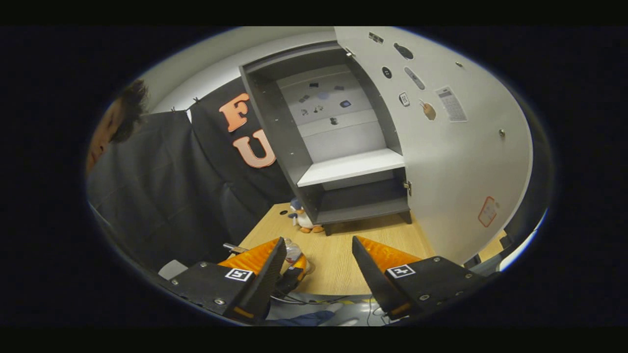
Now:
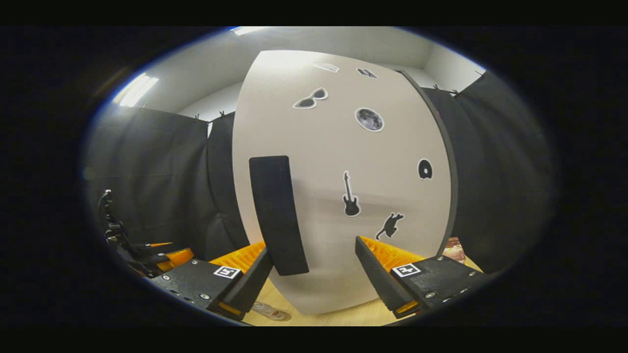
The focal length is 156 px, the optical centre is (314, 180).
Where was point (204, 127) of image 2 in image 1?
[184, 115]
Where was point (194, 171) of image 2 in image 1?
[190, 154]
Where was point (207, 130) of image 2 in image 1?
[187, 117]
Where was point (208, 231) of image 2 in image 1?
[221, 204]
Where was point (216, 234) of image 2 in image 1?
[229, 203]
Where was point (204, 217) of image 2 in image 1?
[214, 192]
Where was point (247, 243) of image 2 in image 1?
[260, 202]
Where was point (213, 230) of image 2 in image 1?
[225, 201]
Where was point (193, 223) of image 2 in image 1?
[205, 202]
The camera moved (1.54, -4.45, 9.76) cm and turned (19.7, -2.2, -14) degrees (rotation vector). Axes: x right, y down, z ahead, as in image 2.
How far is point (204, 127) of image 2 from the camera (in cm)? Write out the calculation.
Same point in image 1: (184, 115)
Lens distortion: too large to triangulate
Depth by eye ≈ 97.5 cm
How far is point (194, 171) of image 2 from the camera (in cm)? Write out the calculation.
Same point in image 1: (190, 154)
Lens distortion: too large to triangulate
Depth by eye ≈ 92.6 cm
